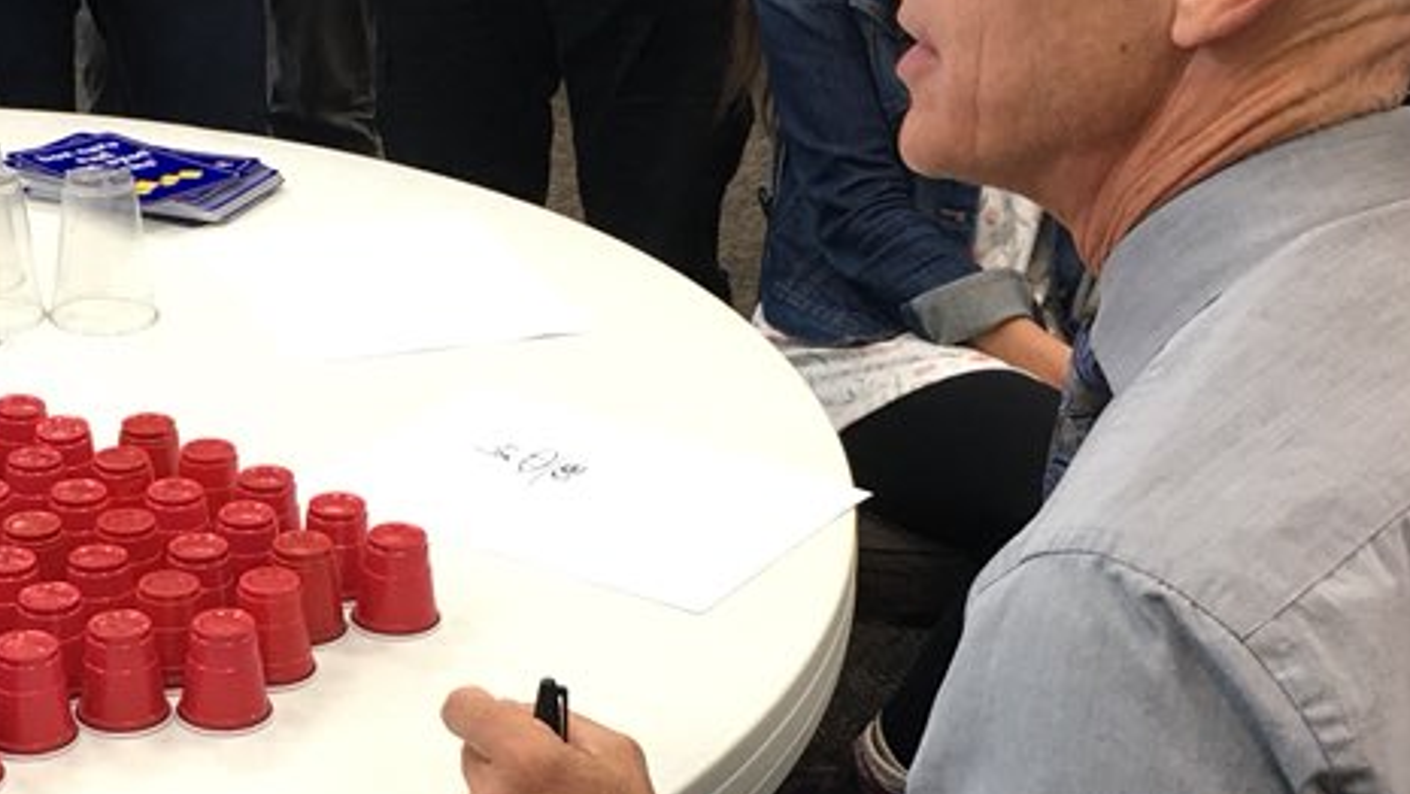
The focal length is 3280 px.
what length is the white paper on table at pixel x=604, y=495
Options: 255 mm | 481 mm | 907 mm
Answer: 255 mm
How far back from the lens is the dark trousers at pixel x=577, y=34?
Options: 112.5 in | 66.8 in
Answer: 112.5 in
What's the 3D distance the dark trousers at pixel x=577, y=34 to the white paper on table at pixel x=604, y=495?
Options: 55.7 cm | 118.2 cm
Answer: 118.2 cm
